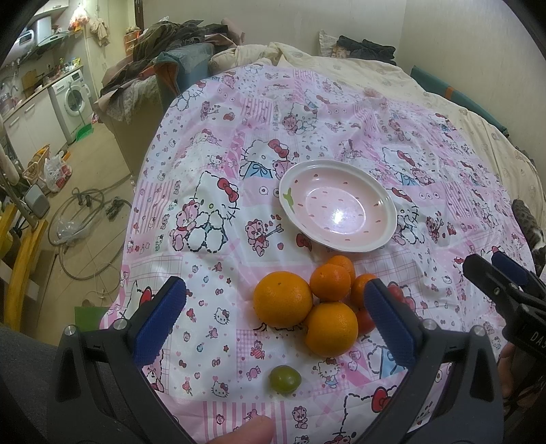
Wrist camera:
Let me know the depth of the spot at column 286, row 177.
~13.3 inches
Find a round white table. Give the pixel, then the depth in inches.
This image doesn't seem to have a round white table in it.
How far into the scene is the small green fruit, counting from the camera?
~6.4 inches
Find the pink plate. Give the pixel, then the depth in inches.
column 337, row 212, 13.2 inches
If you measured from the camera, would the patterned cloth at column 212, row 164 or the spot at column 249, row 346 be closer?
the spot at column 249, row 346
